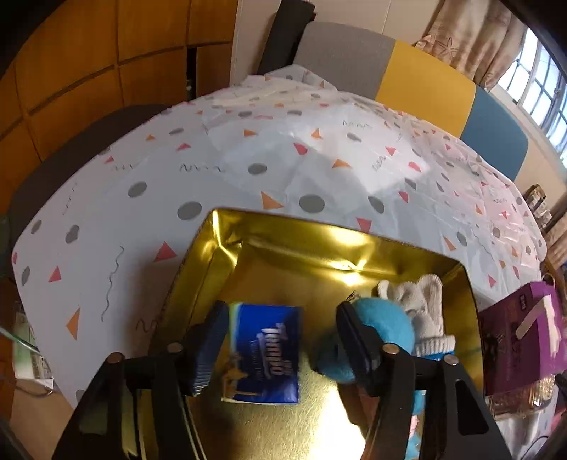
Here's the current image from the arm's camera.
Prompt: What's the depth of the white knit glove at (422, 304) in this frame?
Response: Approx. 0.167 m

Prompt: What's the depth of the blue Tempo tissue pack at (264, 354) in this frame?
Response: Approx. 0.130 m

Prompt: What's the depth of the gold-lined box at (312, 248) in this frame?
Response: Approx. 0.211 m

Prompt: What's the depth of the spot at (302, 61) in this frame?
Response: Approx. 0.661 m

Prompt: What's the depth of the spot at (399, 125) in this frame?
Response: Approx. 0.563 m

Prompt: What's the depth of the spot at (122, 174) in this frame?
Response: Approx. 0.272 m

